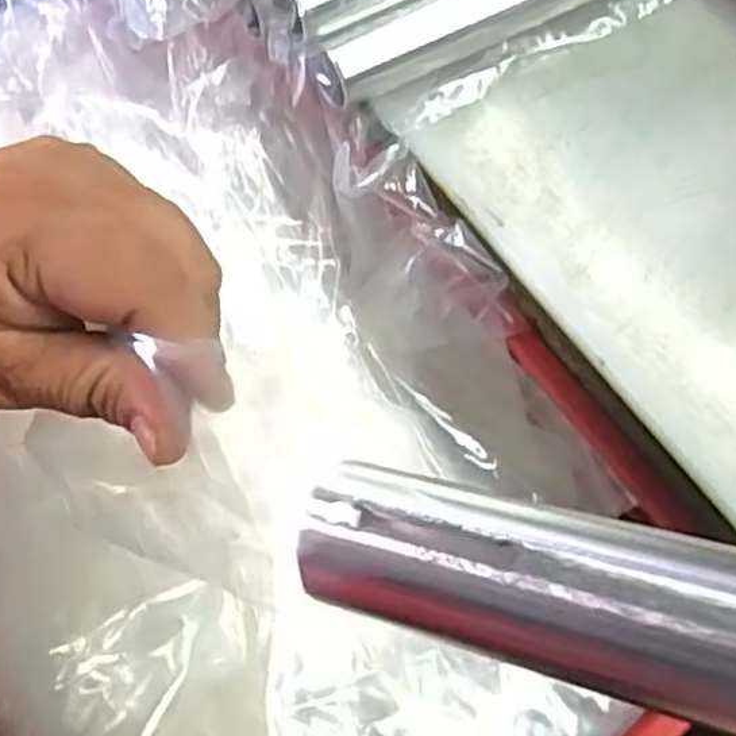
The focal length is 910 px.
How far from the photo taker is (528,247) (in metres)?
0.357

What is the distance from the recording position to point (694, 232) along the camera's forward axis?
36.7 centimetres

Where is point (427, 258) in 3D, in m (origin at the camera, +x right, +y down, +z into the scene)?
(0.023, -0.045, 0.369)

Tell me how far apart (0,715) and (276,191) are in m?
0.212

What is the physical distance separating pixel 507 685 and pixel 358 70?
251 millimetres

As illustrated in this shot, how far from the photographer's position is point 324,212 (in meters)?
0.371

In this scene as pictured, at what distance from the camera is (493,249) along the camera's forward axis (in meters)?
0.359

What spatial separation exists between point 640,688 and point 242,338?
0.217 meters

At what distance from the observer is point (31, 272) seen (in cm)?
19.9

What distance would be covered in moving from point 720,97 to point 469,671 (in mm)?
255

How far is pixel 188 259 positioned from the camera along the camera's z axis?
0.221 m

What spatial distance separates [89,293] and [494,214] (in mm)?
198

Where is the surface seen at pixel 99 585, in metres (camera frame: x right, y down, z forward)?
(-0.091, 0.073, 0.307)

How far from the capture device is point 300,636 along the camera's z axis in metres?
0.338

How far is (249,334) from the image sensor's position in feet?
1.147

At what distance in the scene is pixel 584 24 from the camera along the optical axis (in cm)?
38.4

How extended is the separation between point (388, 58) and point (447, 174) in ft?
0.169

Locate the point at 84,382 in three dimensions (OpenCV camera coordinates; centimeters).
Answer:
(-6.7, 0.3, 21.1)
